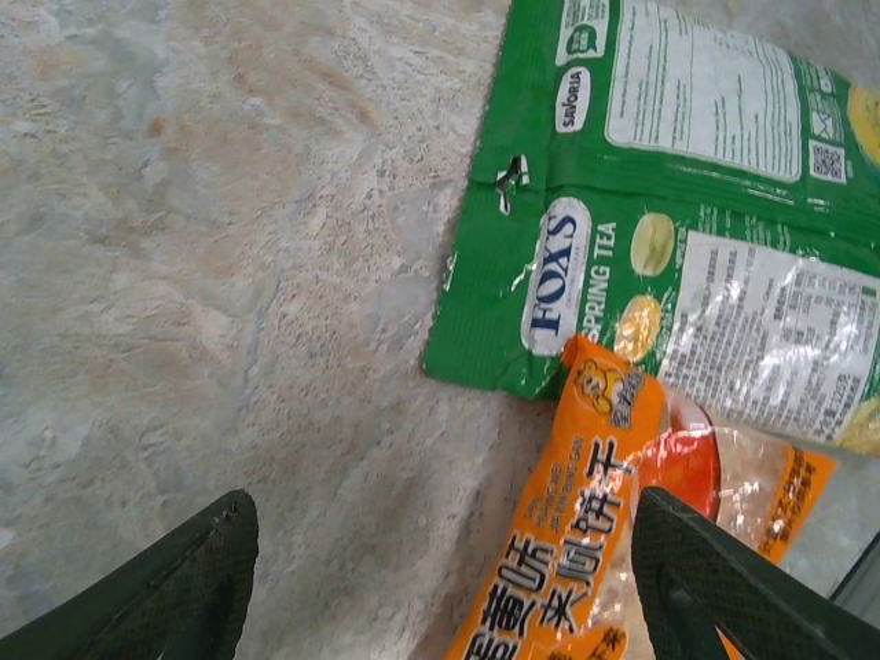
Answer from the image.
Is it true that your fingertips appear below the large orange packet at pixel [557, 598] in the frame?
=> no
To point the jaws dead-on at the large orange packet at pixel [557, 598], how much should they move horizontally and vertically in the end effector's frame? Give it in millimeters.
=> right 27, then down 40
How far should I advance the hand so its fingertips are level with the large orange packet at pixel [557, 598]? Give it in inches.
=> 0.5
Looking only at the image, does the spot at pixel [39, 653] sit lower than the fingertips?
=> yes
